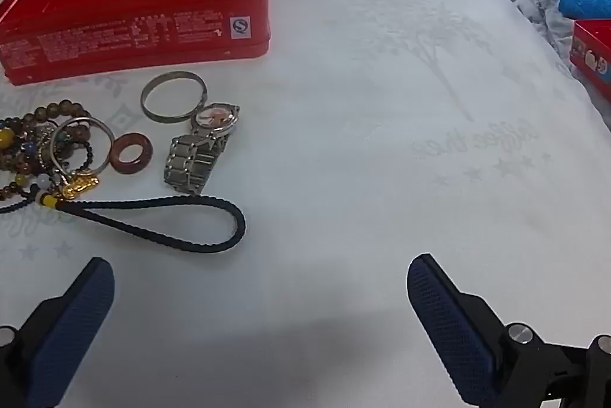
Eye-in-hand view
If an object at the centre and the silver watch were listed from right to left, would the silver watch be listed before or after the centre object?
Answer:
after
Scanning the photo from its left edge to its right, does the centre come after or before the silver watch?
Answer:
after
